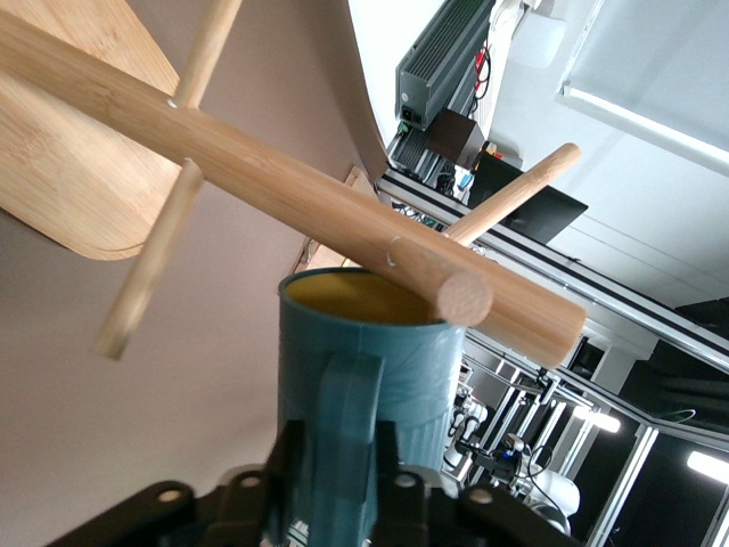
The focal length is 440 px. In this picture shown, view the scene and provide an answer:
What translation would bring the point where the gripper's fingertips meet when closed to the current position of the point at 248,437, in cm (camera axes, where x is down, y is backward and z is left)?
(28.3, -79.3, 24.9)

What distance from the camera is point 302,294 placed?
0.596 feet

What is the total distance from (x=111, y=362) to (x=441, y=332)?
1.251 feet

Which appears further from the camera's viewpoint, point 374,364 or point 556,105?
point 556,105

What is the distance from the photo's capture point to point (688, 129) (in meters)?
2.65

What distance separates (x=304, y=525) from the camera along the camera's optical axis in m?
0.15

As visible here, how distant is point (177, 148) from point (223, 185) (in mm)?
24

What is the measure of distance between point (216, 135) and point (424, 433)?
0.439 ft

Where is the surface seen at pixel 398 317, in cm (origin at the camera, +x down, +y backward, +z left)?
(1.7, -19.9, -1.3)

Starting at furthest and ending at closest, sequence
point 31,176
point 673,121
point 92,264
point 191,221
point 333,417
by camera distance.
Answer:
point 673,121 → point 191,221 → point 92,264 → point 31,176 → point 333,417

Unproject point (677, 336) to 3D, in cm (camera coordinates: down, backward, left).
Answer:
(9.4, -70.6, -49.9)

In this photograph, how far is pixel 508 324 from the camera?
14.5cm

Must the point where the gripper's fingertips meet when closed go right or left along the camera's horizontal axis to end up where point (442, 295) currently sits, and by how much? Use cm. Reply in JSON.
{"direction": "right", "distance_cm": 3.5}

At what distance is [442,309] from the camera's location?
0.15 m

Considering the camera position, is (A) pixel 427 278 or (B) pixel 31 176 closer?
(A) pixel 427 278

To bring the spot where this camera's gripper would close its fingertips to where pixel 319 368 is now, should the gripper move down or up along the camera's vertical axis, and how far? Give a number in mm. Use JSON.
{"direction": "up", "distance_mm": 33}

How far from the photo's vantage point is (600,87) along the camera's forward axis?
8.758 ft

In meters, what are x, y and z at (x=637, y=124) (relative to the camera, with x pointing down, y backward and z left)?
(-0.963, -2.742, -1.687)

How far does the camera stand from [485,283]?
0.469ft

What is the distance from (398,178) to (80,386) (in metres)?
0.59

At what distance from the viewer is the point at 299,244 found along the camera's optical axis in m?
0.67

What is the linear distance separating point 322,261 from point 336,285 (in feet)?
1.81

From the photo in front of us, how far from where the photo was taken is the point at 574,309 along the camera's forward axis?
143 millimetres

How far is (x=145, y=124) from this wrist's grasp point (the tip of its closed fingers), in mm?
147

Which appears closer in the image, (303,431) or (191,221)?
(303,431)

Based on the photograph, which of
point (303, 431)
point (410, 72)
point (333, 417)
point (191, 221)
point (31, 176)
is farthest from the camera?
point (410, 72)

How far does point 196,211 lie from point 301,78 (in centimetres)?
17.6
